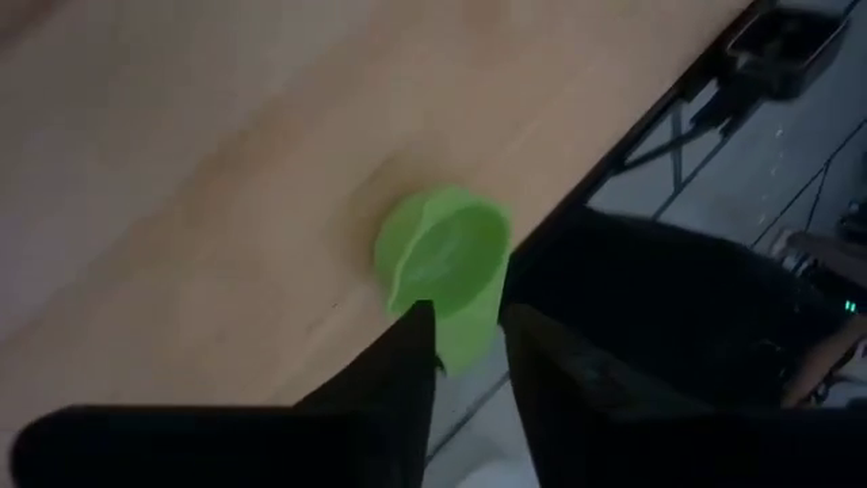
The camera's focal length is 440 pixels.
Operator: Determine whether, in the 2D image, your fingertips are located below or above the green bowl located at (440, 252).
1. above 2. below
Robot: 2
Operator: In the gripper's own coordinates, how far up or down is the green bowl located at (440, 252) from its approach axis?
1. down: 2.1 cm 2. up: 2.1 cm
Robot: 1
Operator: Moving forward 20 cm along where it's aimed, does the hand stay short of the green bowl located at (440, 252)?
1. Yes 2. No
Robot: 2
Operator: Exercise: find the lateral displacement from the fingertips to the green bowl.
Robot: left: 0.8 cm
